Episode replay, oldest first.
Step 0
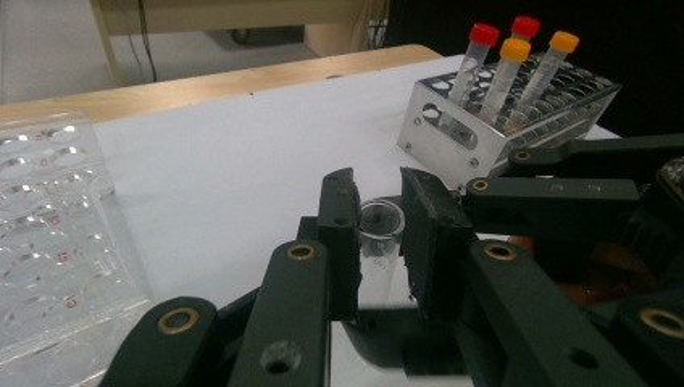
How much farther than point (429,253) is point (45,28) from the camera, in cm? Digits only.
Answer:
189.5
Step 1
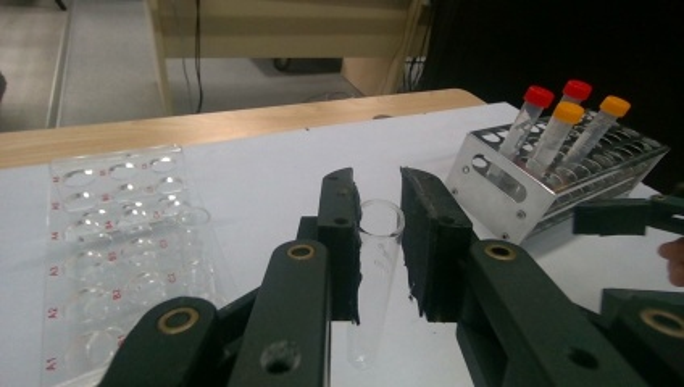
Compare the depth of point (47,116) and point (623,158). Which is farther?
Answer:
point (47,116)
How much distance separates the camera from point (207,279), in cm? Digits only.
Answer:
17.8
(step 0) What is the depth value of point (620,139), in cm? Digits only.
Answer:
11.5
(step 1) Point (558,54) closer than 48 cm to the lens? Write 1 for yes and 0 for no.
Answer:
0
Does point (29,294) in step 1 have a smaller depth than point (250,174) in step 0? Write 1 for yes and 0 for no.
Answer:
1
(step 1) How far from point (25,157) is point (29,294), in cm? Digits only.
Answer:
19.7
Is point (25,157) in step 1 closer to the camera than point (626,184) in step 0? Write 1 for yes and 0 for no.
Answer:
0
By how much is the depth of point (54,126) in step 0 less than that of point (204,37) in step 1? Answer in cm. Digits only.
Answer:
115.0
